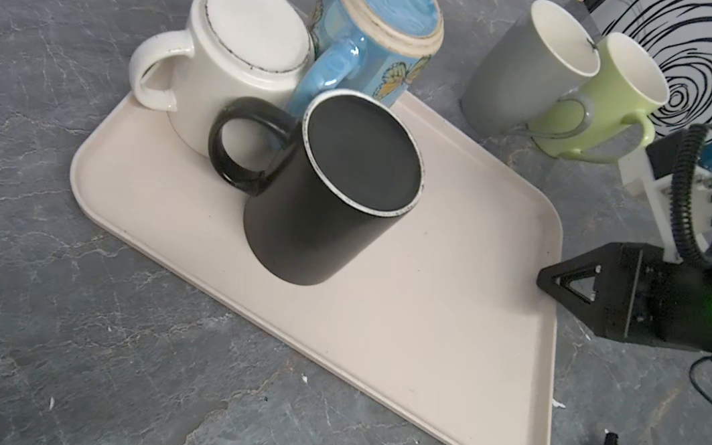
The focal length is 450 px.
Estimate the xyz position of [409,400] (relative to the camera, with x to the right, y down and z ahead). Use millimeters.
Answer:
(35, 117, 317)

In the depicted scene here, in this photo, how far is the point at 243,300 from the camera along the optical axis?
0.928 feet

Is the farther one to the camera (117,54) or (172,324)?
(117,54)

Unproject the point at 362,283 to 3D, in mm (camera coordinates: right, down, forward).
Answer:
(2, 44, 339)

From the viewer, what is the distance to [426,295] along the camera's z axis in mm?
368

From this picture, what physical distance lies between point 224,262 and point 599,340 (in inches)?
14.37

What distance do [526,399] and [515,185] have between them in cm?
20.7

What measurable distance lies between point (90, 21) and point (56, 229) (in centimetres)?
16.3

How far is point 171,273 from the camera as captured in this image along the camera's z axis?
0.874ft

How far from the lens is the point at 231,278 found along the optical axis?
0.284 meters

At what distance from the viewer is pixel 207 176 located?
1.008ft

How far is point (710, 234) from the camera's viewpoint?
353mm

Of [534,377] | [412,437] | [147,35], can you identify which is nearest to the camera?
[412,437]

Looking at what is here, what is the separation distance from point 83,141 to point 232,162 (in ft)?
0.326

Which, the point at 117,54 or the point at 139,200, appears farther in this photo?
the point at 117,54

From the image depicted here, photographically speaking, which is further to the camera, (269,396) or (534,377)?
(534,377)

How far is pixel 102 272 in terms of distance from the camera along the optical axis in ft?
0.800

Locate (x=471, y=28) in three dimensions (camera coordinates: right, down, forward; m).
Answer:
(0.133, -0.220, 0.599)

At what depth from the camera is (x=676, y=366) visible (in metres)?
0.508

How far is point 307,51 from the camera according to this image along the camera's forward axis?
303mm

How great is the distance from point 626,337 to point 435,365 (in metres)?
0.128

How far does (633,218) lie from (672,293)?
0.921ft

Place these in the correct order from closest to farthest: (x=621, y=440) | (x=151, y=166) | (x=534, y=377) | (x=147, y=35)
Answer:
(x=151, y=166), (x=147, y=35), (x=534, y=377), (x=621, y=440)
